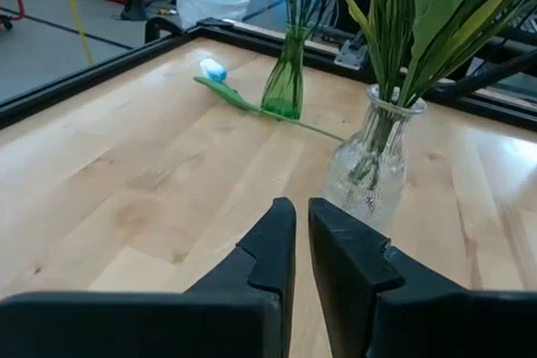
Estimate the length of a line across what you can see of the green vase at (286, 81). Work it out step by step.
Physical size ≈ 11.9 cm
Edge pixels: (279, 113), (301, 26)
Size in pixels = √((301 - 279)² + (113 - 26)²) = 90 px
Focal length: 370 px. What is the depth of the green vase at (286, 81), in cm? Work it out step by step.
Depth = focal length × physical size / size in pixels = 370 × 11.9 / 90 = 48.9 cm
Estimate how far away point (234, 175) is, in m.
0.402
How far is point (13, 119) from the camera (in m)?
0.407
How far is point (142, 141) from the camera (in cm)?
42.3
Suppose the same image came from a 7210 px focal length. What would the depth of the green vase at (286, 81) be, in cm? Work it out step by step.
Depth = focal length × physical size / size in pixels = 7210 × 11.9 / 90 = 953.3 cm
